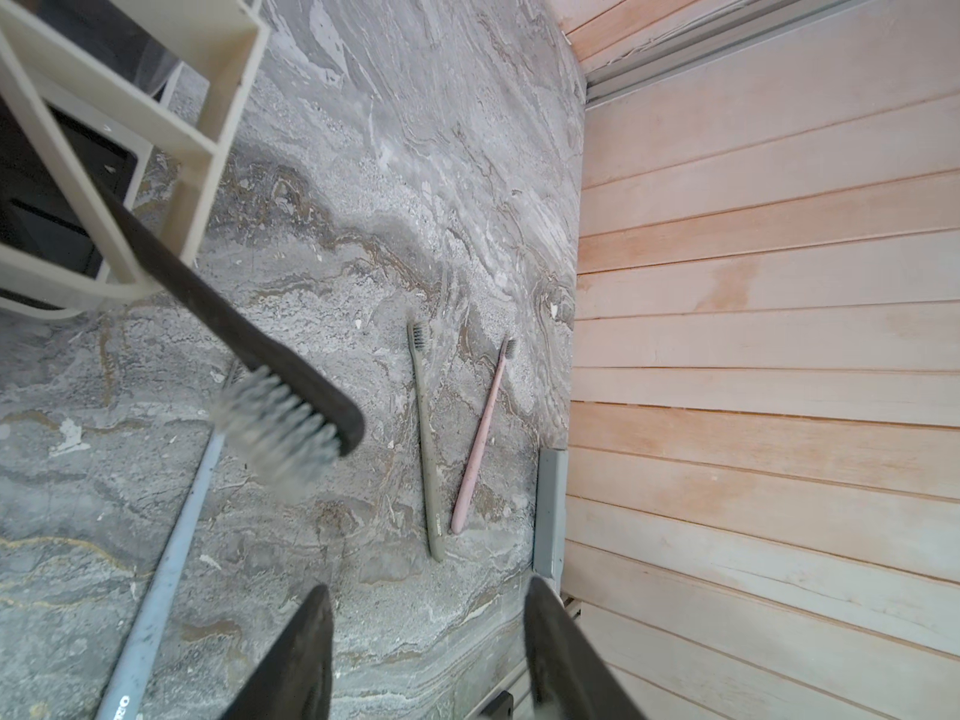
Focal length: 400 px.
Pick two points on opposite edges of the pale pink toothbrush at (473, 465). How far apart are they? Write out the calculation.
Physical size ≈ 18.0 cm
Edge pixels: (454, 534), (510, 339)
Apparent size = √((510 − 454)² + (534 − 339)²) = 203 px
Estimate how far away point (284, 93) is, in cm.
22.1
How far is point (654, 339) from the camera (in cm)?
55.4
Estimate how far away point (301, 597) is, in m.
0.240
